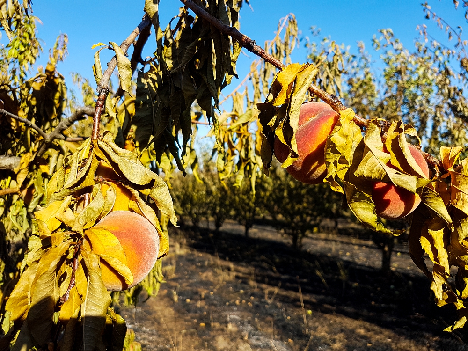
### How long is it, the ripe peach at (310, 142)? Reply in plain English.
In the real world, the longest dimension of the ripe peach at (310, 142) is about 0.080m.

